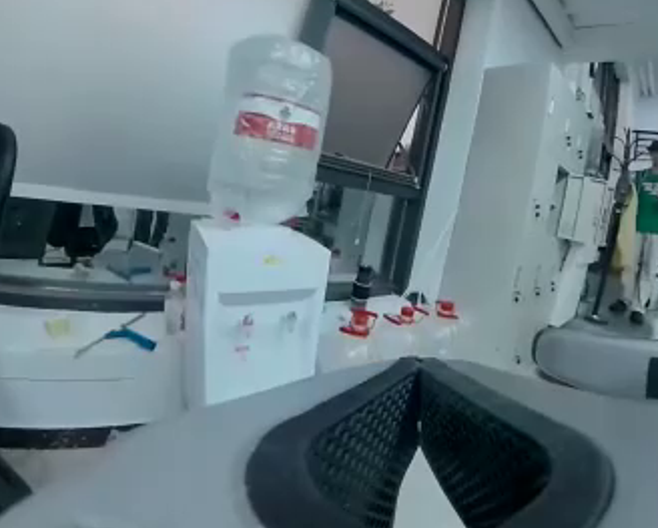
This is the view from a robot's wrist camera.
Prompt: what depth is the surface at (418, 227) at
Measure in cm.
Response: 178.1 cm.

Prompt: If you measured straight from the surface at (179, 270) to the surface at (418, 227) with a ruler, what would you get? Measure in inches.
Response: 52.6 in.

